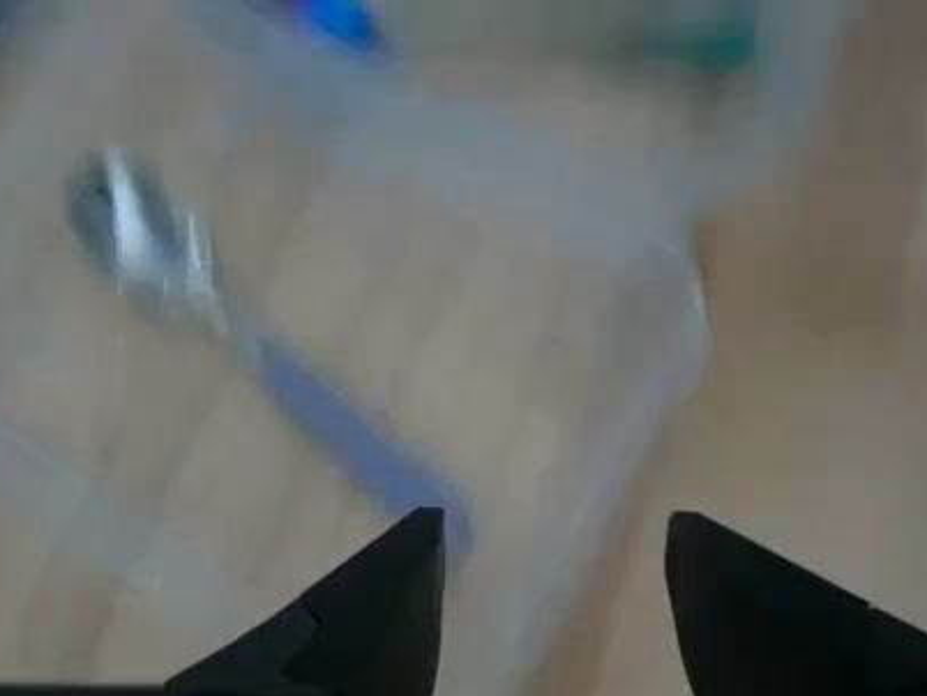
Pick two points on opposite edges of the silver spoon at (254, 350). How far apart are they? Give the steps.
True size ≈ 18.0 cm
Edge pixels: (77, 172), (458, 554)
Size in pixels = √((458 - 77)² + (554 - 172)²) = 540 px
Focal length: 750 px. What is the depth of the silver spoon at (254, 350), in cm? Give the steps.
Depth = focal length · true size / size in pixels = 750 · 18.0 / 540 = 25.0 cm
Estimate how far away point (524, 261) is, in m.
0.255
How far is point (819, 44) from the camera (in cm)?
28.6
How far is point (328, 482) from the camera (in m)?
0.232
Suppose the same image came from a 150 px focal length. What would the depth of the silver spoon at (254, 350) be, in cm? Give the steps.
Depth = focal length · true size / size in pixels = 150 · 18.0 / 540 = 5.0 cm
